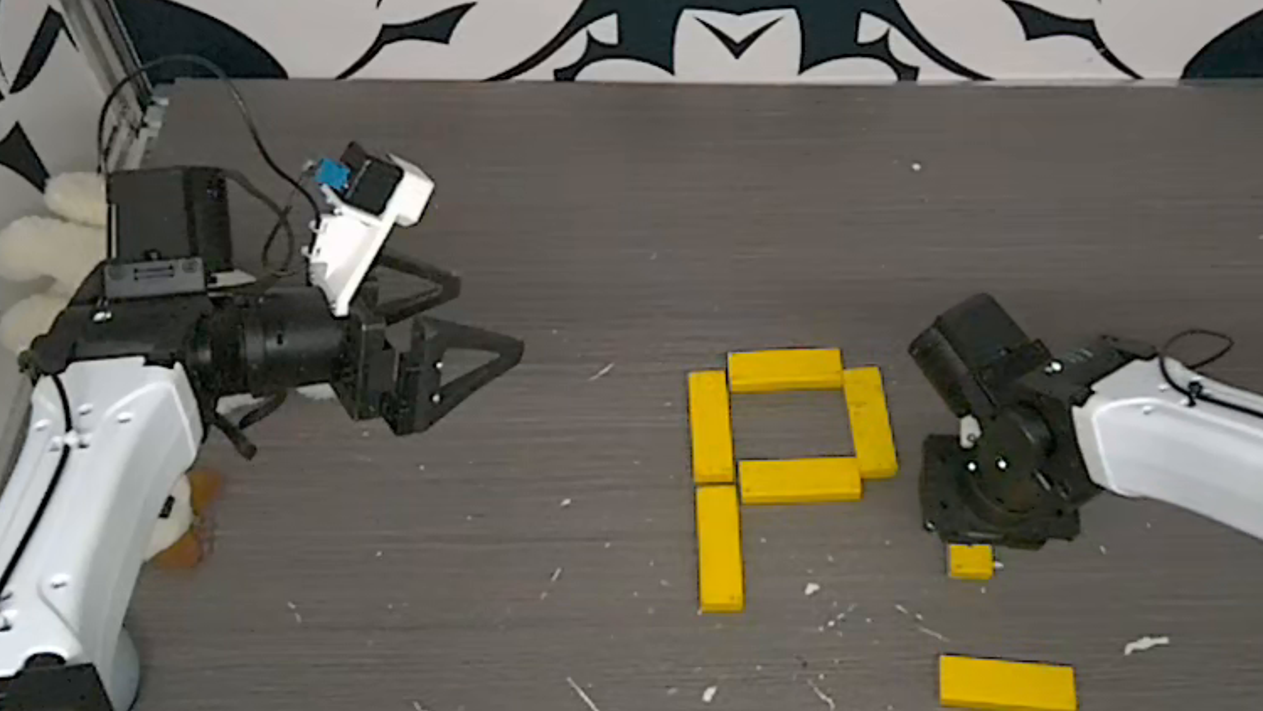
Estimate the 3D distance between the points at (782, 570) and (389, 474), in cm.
30.4
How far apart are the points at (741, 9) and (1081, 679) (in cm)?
64.7
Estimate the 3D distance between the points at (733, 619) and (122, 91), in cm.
78.9
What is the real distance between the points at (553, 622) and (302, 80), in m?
0.616
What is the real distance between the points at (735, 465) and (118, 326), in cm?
49.0
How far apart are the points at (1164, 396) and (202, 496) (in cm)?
68.6
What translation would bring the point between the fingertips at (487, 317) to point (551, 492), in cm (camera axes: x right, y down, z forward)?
2.3, 14.5, 16.5
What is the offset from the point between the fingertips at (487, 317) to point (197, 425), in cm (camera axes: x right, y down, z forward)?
-10.7, 3.6, -19.4
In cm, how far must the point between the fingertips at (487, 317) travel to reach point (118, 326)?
24.0
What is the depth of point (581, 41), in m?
1.232
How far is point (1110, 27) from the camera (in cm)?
122.3
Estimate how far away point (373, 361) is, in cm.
71.1
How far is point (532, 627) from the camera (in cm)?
90.6
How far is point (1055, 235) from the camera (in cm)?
114.9
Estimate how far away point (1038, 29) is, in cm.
122.8
